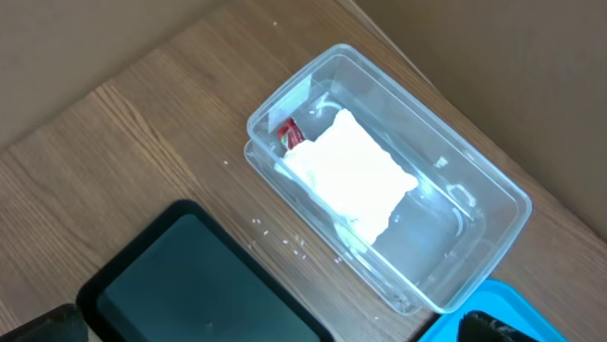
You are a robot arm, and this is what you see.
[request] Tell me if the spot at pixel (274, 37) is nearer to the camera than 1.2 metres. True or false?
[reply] true
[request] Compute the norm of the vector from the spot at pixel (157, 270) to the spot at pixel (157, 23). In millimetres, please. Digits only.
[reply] 360
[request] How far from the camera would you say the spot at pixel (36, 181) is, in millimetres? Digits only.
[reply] 500
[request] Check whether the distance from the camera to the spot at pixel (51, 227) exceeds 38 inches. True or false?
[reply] false
